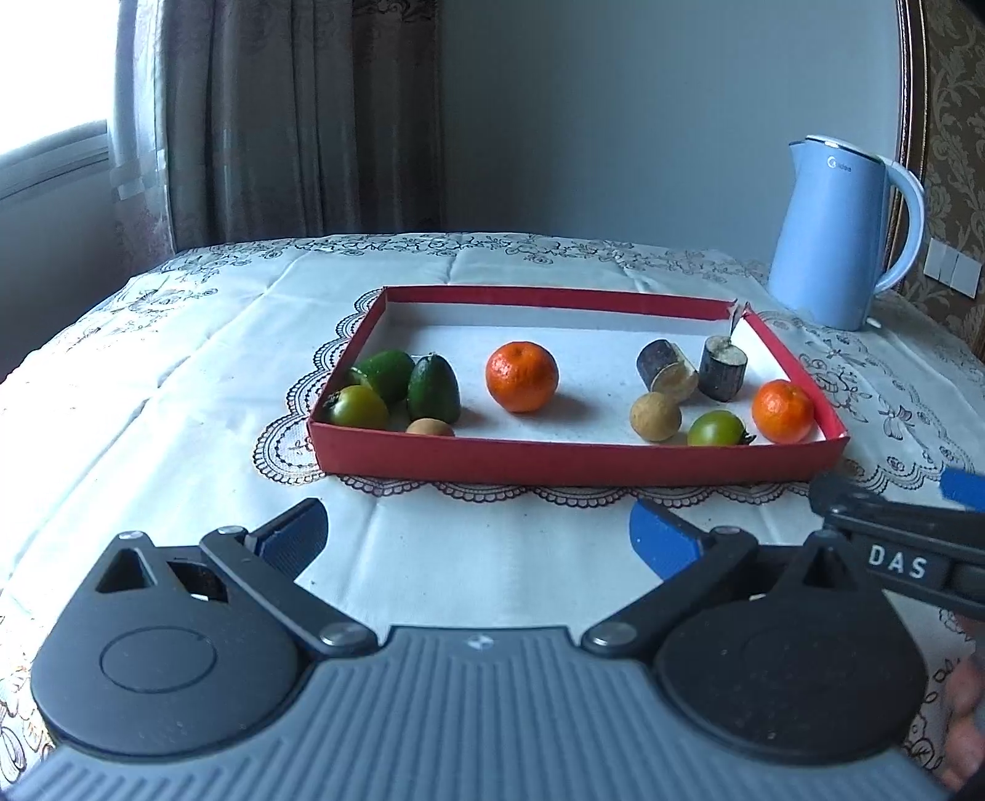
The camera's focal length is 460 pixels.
Q: The blue kettle is the target. Which way does the red tray seen at (572, 326) have to move in the image to reach it, right or left?
A: Right
Q: Does the tangerine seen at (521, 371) have a width below 2 cm? Write 1 for yes and 0 for no.
A: 0
Q: Relative to the tangerine, which way is the blue kettle in the photo: right or left?
A: Right
